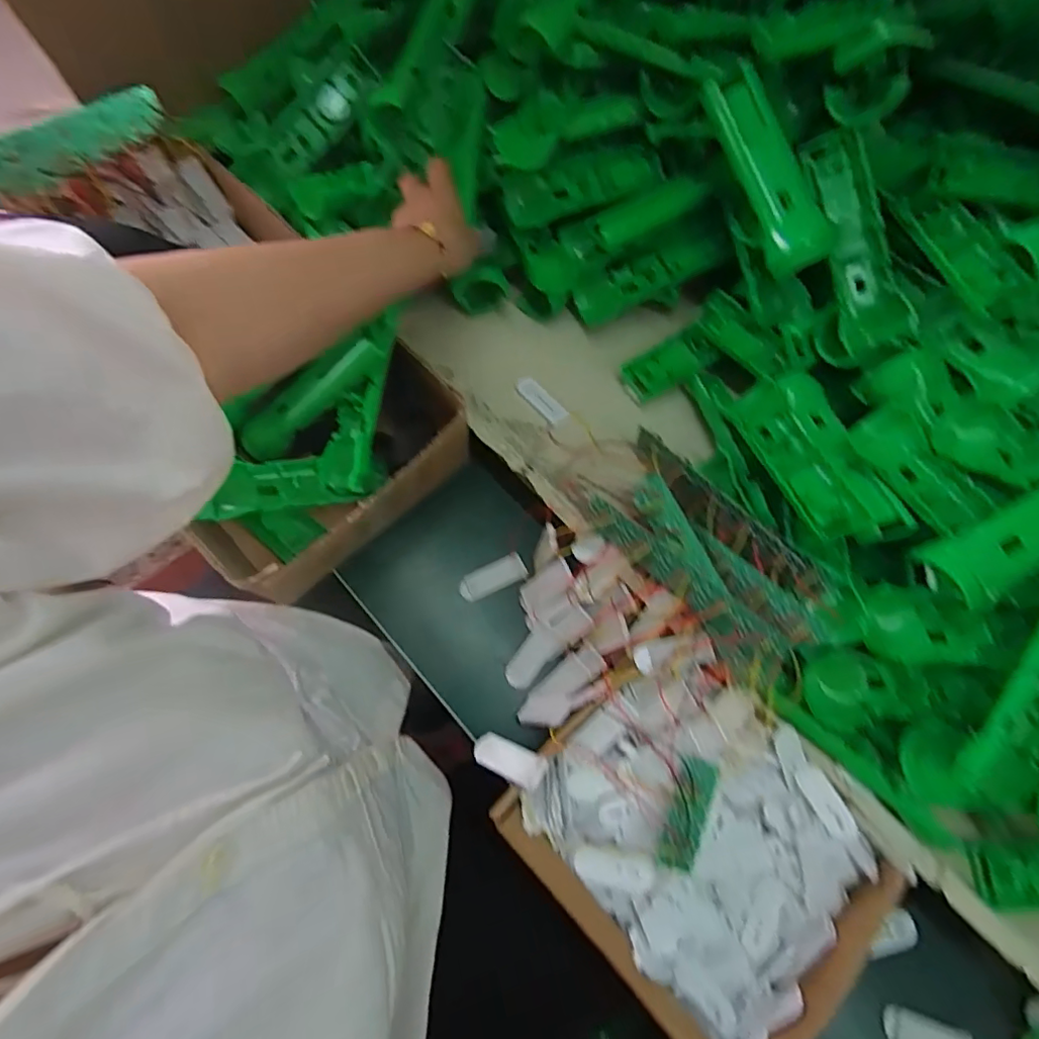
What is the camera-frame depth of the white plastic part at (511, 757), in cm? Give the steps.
Edge pixels: (474, 744), (543, 777)
Actual size parallel to the image plane: about 5.3 cm
Size in the image = sqrt((543 - 474)^2 + (777 - 744)^2) = 76 px
Focal length: about 560 px
Depth = focal length * actual size / size in the image = 560 * 5.3 / 76 = 39.1 cm
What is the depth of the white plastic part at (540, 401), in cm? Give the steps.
Edge pixels: (518, 380), (563, 421)
Actual size parallel to the image plane: about 5.8 cm
Size in the image = sqrt((563 - 518)^2 + (421 - 380)^2) = 61 px
Depth = focal length * actual size / size in the image = 560 * 5.8 / 61 = 53.2 cm
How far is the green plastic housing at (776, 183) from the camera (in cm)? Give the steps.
Edge pixels: (712, 79), (801, 270)
Actual size parallel to the image plane: about 16.2 cm
Size in the image = sqrt((801 - 712)^2 + (270 - 79)^2) = 211 px
Depth = focal length * actual size / size in the image = 560 * 16.2 / 211 = 43.0 cm
